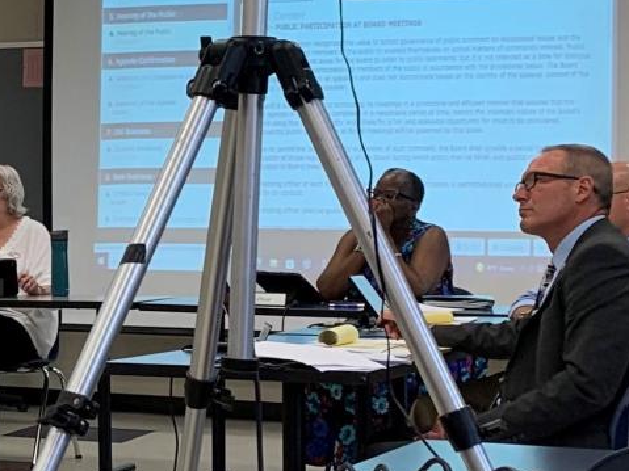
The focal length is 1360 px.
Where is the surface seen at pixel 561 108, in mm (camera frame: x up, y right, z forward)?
(566, 1093, 6066)

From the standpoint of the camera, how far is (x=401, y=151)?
633 cm

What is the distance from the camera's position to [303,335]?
12.8 ft

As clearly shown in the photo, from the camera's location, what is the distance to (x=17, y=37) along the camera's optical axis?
725 cm

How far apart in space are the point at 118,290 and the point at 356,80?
4795 mm

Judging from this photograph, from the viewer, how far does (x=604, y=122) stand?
19.7 feet

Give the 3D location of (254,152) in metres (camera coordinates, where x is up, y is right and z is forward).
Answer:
(0.11, -0.08, 1.76)

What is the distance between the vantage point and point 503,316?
4.38 metres

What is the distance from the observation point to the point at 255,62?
1.72m

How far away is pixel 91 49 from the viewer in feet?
22.4

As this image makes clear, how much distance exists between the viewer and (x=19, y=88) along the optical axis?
719cm

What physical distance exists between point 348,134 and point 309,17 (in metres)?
0.59

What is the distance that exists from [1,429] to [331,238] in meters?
1.79

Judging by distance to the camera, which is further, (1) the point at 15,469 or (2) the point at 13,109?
(2) the point at 13,109

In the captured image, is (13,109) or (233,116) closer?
(233,116)

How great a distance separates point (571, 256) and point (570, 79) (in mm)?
3388

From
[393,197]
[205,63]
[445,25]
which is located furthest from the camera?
[445,25]

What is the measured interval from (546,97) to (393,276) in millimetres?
4517

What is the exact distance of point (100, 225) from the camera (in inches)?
269

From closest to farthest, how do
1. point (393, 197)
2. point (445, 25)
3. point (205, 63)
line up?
point (205, 63) → point (393, 197) → point (445, 25)

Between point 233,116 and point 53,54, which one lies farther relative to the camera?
point 53,54

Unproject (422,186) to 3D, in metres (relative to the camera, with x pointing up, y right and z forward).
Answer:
(0.19, 0.42, 5.34)

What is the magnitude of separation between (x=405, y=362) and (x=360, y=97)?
3.57 metres
